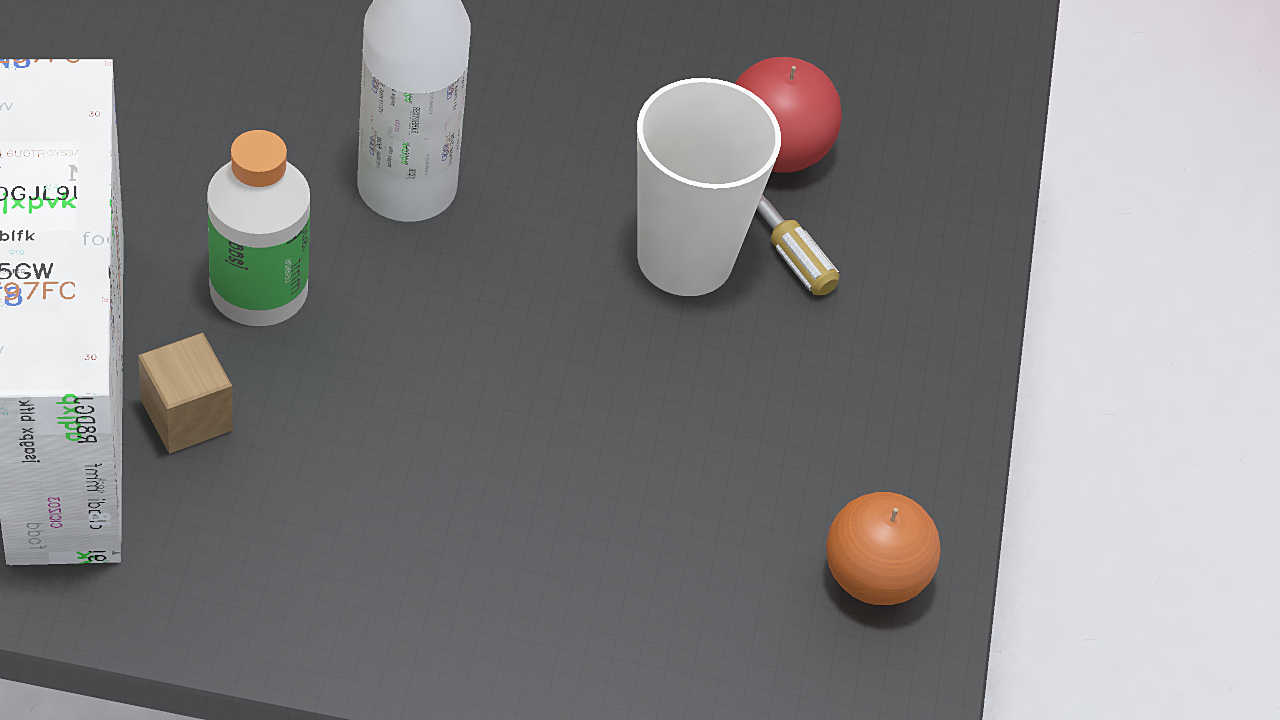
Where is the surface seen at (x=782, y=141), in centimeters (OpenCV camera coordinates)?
(8.5, -13.1, 170.6)

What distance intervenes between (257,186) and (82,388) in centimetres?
19.5

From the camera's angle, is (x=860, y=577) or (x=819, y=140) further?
(x=819, y=140)

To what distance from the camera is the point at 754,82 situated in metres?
1.71

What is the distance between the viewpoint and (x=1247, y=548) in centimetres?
236.3

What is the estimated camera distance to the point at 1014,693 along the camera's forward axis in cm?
225.6

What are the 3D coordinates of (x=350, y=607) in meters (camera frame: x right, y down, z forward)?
(-0.156, 0.133, 1.536)

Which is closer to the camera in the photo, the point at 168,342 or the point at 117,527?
the point at 117,527

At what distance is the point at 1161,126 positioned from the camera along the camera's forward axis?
263.4cm

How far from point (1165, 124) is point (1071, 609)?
55.0cm

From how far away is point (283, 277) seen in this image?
1611 millimetres

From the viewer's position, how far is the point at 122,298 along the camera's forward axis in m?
1.63

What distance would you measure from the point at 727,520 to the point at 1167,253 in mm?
1054

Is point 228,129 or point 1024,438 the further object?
point 1024,438

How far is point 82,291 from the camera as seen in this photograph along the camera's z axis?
144.8cm

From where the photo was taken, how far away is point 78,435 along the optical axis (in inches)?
56.61

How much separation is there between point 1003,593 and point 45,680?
39.53 inches
